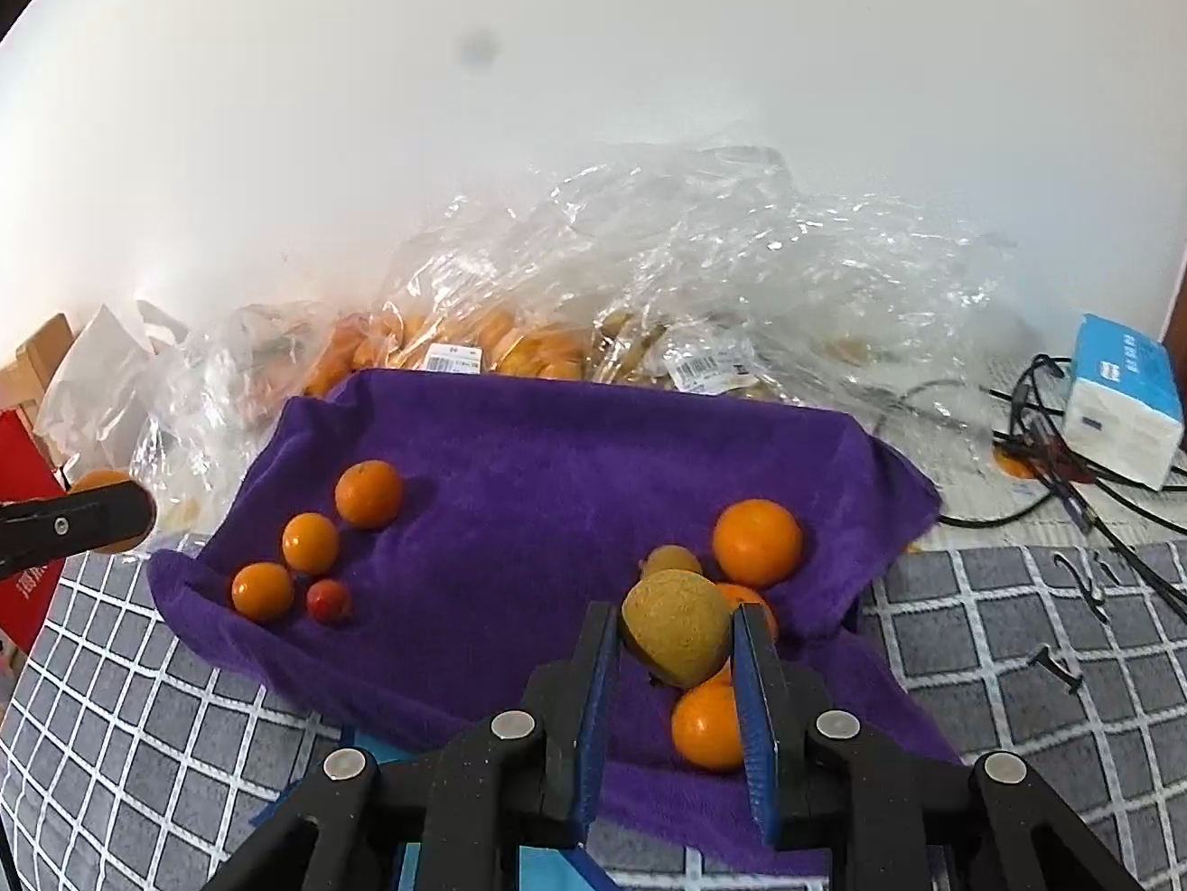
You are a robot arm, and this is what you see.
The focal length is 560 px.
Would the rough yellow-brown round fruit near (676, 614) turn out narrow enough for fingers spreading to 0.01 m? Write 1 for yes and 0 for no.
0

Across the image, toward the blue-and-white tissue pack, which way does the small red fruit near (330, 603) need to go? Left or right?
right

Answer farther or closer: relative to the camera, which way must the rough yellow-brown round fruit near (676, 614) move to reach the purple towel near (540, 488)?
farther

